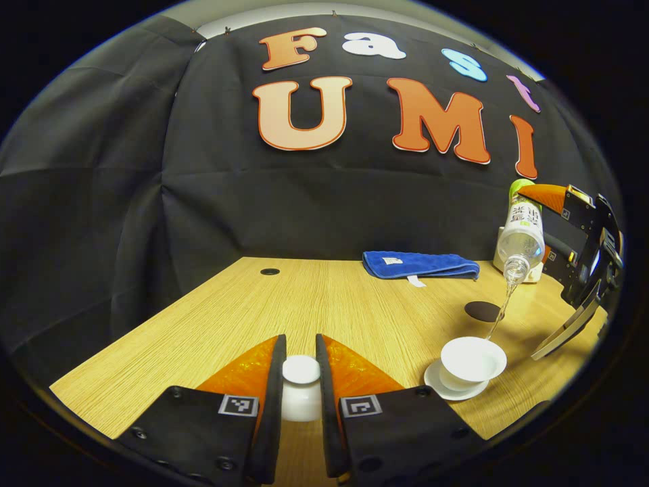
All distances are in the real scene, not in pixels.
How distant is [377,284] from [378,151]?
0.434 m

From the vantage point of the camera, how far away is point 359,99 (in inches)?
20.73

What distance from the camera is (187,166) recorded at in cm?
57.5

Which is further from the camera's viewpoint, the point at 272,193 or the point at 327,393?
the point at 272,193

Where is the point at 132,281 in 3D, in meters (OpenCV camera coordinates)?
(-0.594, 0.135, 0.468)

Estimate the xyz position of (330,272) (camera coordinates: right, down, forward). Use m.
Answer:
(0.018, 0.096, 0.630)

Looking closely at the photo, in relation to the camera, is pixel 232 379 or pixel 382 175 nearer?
pixel 232 379

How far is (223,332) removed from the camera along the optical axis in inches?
11.13

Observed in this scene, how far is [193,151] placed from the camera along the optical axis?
0.561 metres

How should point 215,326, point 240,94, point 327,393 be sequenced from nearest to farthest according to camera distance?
point 327,393
point 215,326
point 240,94

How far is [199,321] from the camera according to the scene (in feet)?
0.984

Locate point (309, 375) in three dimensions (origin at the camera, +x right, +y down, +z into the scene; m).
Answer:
(-0.006, 0.078, 0.093)

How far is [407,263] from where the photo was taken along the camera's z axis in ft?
2.073

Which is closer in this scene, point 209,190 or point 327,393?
point 327,393

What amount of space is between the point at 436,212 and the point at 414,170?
0.167 meters

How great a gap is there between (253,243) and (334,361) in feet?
2.140

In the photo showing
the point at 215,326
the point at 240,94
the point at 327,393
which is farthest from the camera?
the point at 240,94

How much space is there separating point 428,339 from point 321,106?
28.55 inches

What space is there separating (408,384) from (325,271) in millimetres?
465

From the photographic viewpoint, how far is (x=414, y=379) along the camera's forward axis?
19.8 cm

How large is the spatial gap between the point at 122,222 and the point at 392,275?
811mm

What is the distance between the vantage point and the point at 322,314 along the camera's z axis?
376mm

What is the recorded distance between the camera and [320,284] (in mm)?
533
